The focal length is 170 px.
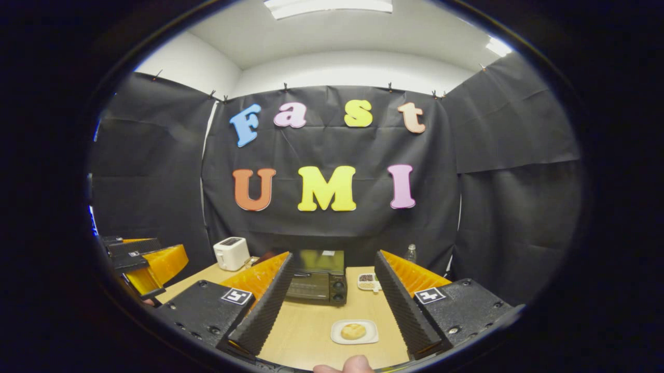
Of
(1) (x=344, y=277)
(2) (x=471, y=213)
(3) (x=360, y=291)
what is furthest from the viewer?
(2) (x=471, y=213)

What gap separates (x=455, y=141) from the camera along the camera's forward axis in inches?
37.78

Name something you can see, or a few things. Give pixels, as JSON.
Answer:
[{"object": "small white plate", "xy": [340, 338]}]

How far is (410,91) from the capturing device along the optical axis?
1.080 meters

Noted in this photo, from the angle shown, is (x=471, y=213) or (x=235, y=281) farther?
(x=471, y=213)

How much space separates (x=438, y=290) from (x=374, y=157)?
1.039 metres

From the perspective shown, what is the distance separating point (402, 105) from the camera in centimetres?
106.3

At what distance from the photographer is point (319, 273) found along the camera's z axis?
48.9 centimetres

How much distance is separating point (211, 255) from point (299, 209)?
0.849 m

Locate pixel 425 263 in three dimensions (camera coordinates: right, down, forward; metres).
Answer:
(0.640, 0.580, 0.924)

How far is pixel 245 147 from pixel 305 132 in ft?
1.442

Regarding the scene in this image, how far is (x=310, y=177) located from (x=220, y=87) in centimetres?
131.0

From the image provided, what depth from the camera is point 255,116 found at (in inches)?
39.66

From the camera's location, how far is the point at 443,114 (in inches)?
40.11

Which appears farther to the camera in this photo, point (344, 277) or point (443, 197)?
point (443, 197)

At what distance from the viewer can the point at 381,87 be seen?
1.082 meters

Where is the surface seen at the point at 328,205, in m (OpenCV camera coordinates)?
(-0.029, 0.109, 1.010)

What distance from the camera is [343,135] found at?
1051 mm
